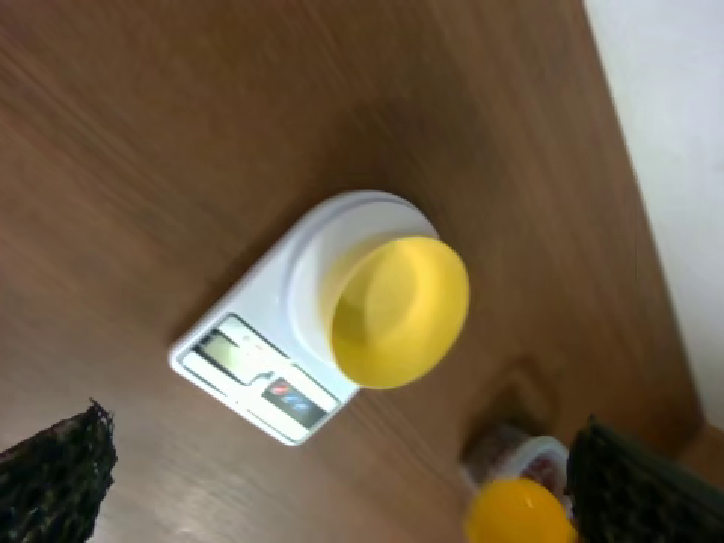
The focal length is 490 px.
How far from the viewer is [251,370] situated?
385mm

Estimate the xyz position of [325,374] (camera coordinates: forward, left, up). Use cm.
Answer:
(41.8, 3.2, -8.8)

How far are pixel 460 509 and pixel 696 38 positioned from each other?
1.820 feet

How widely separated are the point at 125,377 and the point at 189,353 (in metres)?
0.05

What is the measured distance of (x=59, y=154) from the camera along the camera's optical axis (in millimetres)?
294

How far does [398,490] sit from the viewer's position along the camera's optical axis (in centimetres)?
54.6

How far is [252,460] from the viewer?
43.6 cm

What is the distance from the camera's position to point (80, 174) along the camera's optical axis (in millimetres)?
303

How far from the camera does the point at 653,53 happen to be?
1.462 ft

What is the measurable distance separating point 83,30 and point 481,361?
465 mm

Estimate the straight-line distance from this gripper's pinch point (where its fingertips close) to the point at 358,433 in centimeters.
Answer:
41.4

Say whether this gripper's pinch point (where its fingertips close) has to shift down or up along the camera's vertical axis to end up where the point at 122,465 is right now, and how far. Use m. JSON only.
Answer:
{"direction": "down", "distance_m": 0.119}

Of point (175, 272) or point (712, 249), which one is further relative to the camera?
point (712, 249)

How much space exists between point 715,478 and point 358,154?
2.972ft

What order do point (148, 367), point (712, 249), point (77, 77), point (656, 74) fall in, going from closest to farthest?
1. point (77, 77)
2. point (148, 367)
3. point (656, 74)
4. point (712, 249)

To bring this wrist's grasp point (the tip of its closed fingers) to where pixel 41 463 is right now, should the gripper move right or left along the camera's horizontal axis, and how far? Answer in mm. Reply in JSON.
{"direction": "left", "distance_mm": 45}

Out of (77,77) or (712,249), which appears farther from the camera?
(712,249)

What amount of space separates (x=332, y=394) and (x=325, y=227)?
0.16 meters

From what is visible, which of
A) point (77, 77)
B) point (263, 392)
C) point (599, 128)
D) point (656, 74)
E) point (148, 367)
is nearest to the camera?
point (77, 77)

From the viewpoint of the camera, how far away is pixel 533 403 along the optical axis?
0.62m

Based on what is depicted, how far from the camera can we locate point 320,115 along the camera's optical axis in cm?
36.8

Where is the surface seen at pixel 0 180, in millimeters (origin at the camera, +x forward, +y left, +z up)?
(283, 215, 54)

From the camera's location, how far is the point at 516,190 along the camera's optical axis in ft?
1.62

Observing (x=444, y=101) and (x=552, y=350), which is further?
(x=552, y=350)

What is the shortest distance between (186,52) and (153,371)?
229mm

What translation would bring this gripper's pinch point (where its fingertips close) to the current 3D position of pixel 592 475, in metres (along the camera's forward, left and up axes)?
(-0.002, -0.047, -0.005)

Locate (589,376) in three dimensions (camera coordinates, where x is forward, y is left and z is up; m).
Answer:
(0.665, -0.305, -0.141)
